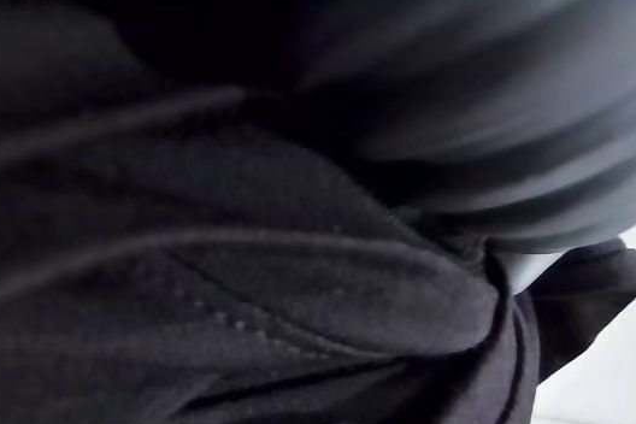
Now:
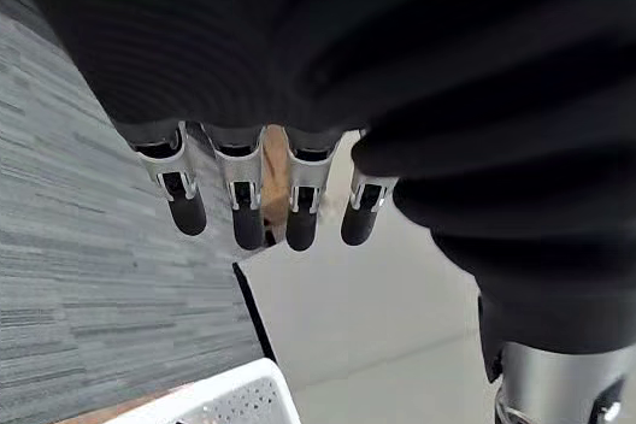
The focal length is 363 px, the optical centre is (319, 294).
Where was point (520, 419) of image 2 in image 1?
moved
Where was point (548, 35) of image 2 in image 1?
on the gripper
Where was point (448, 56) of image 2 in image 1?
on the gripper
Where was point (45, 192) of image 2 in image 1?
hidden
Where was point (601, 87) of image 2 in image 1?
on the gripper
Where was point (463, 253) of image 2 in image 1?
on the gripper
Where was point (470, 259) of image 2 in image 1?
on the gripper
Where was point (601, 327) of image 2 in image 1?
on the gripper
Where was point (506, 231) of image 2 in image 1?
on the gripper
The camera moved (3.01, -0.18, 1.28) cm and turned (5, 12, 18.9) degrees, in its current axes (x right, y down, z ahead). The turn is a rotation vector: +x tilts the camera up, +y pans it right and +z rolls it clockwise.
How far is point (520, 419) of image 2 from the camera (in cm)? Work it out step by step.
Match in image 1: it moved, so can't triangulate
Depth ≈ 11.1 cm
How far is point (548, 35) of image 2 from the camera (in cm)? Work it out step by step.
Match in image 1: it moves with the camera, so can't triangulate
Depth ≈ 4.7 cm
